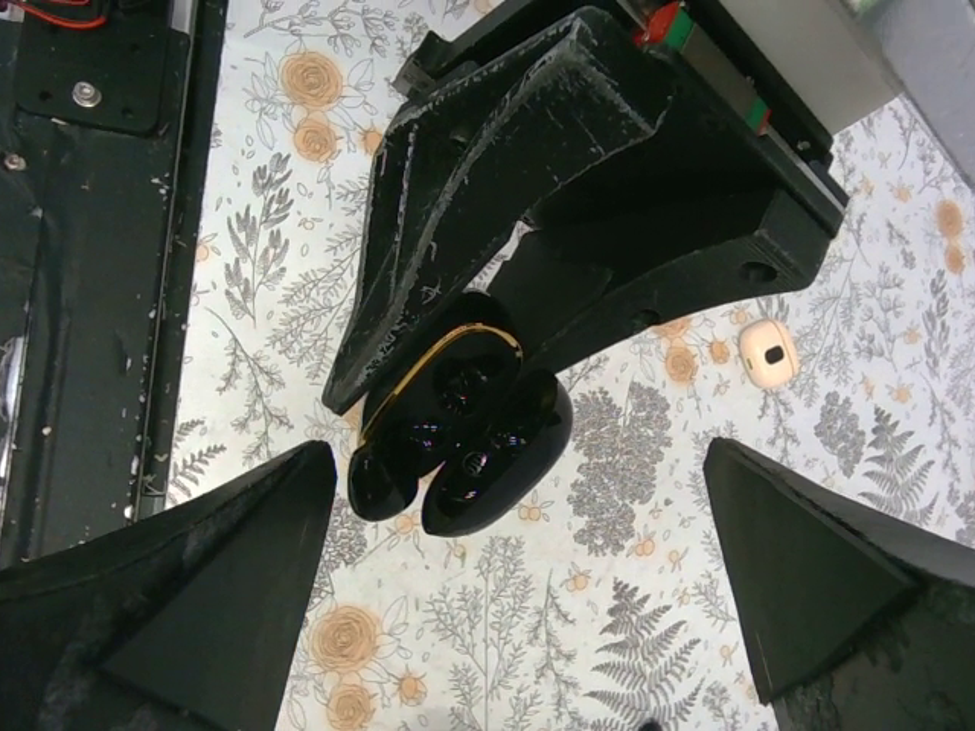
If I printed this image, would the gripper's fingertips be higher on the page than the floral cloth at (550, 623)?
Yes.
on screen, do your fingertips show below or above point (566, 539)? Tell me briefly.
In the image, the fingertips are above point (566, 539).
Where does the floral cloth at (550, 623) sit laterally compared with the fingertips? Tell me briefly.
About 0.8in right, I think.
